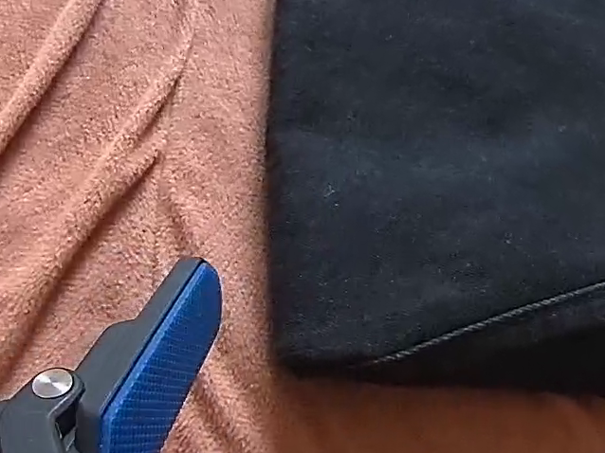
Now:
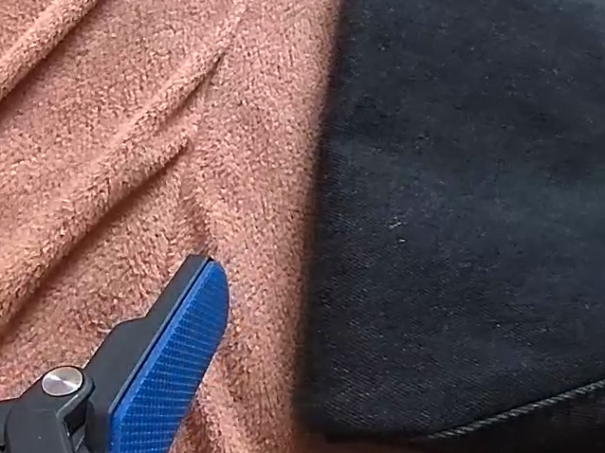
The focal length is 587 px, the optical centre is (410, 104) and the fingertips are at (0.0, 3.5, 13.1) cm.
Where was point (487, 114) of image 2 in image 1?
[409, 89]
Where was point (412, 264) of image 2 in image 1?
[347, 222]
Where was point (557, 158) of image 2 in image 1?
[478, 117]
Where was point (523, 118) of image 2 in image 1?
[444, 87]
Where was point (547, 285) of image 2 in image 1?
[471, 226]
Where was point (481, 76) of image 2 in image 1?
[401, 57]
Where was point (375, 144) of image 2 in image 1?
[311, 129]
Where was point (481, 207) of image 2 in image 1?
[407, 168]
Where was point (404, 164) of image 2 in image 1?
[336, 142]
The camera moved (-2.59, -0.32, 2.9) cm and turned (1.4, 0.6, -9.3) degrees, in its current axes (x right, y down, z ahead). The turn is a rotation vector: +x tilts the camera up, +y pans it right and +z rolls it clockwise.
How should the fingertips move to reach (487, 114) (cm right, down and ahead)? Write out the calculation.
Match in image 1: (409, 89)
Lens distortion: small
Without the rotation = (409, 89) rotated by (-1.4, -0.6, 9.3) degrees = (404, 103)
Parallax in x = 404 - 487 = -83 px
Pixels from centre = 404 - 410 = -6 px
Depth = (focal length * move right - pixels from centre * move ahead) / parallax = (587 * (-2.59) - (-6) * 2.9) / (-83) = (-1520.33 - (-17.4)) / (-83) = -1502.93 / (-83) = 18.1 cm
Right of the camera = (x - centre x) * depth / focal length = (487 - 410) * 18.1 / 587 = 2.4 cm
Down from the camera = (y - centre y) * depth / focal length = (114 - 104) * 18.1 / 587 = 0.3 cm
Offset = (right, down, depth) - fingertips = (2.4, 0.3, 18.1) - (0.0, 3.5, 13.1) = (2.4, -3.2, 5.0) cm
Between the fingers? no
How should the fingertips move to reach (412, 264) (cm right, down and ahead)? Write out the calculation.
Match in image 1: (347, 222)
Lens distortion: small
Without the rotation = (347, 222) rotated by (-1.4, -0.6, 9.3) degrees = (321, 225)
Parallax in x = 321 - 412 = -91 px
Pixels from centre = 321 - 410 = -89 px
Depth = (focal length * move right - pixels from centre * move ahead) / parallax = (587 * (-2.59) - (-89) * 2.9) / (-91) = (-1520.33 - (-258.1)) / (-91) = -1262.23 / (-91) = 13.9 cm
Right of the camera = (x - centre x) * depth / focal length = (412 - 410) * 13.9 / 587 = 0.0 cm
Down from the camera = (y - centre y) * depth / focal length = (264 - 104) * 13.9 / 587 = 3.8 cm
Offset = (right, down, depth) - fingertips = (0.0, 3.8, 13.9) - (0.0, 3.5, 13.1) = (0.0, 0.3, 0.8) cm
Between the fingers? maybe
